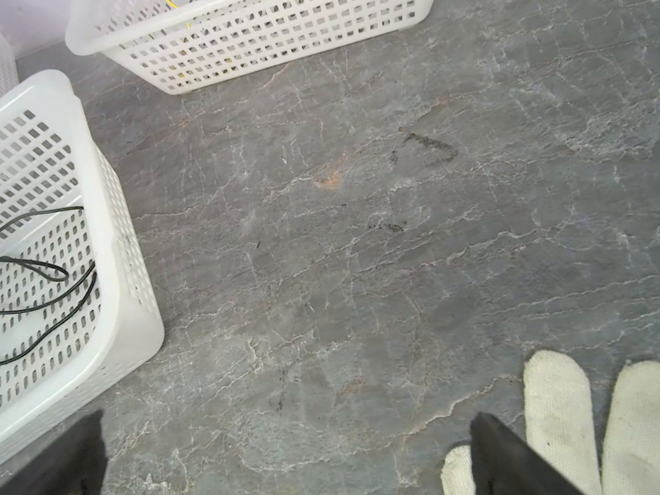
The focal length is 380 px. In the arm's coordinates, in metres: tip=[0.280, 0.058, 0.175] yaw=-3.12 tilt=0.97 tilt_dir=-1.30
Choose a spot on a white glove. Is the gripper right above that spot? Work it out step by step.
White glove: at (614, 450)
Where the gripper would land: (371, 426)
Error right in the picture ≈ 0.121 m
Error up in the picture ≈ -0.010 m
Picture right, in the arm's axes = (cos(yaw), sin(yaw)) = (cos(-3.12), sin(-3.12)) = (-1.000, -0.022)
Picture up, in the arm's axes = (-sin(yaw), cos(yaw)) = (0.022, -1.000)
Move = error right · picture right + error up · picture up = 0.121 · (-1.000, -0.022) + (-0.010) · (0.022, -1.000) = (-0.121, 0.007) m
Goal = tip + move = (0.280, 0.058) + (-0.121, 0.007) = (0.159, 0.065) m
Distance to move = √((-0.121)² + 0.007²) = 0.121 m
Lined up (within 0.02 m)? 0.121 ≥ 0.02, so no
